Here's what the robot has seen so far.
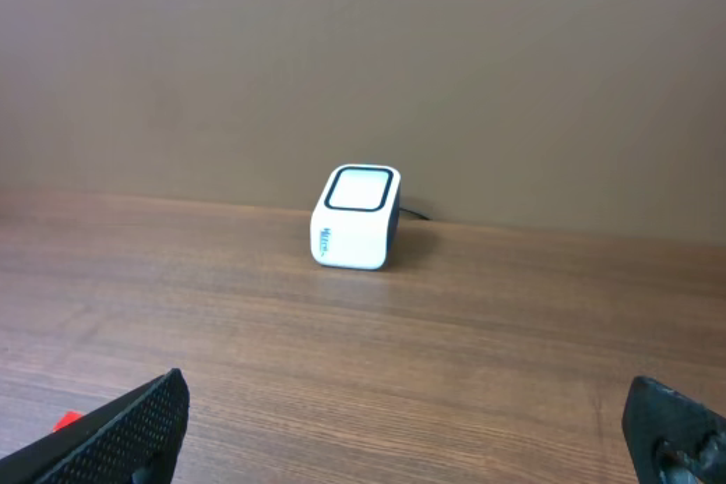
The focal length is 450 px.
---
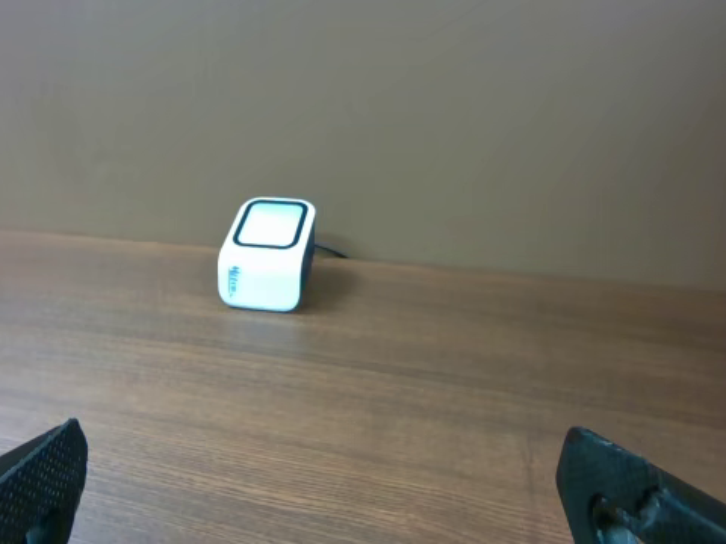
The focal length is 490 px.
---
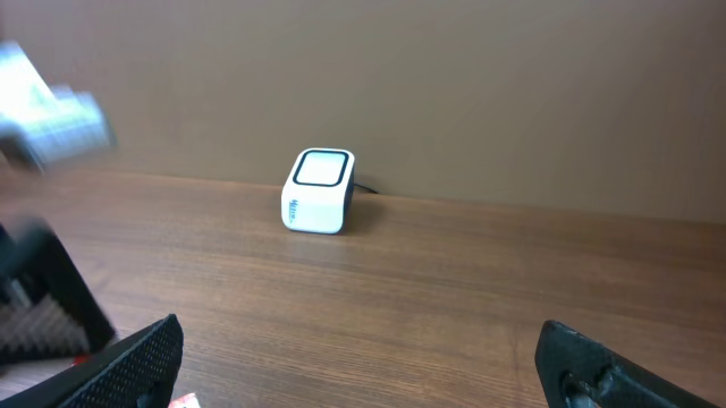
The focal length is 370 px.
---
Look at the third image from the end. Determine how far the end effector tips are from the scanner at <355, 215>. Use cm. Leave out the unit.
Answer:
41.8
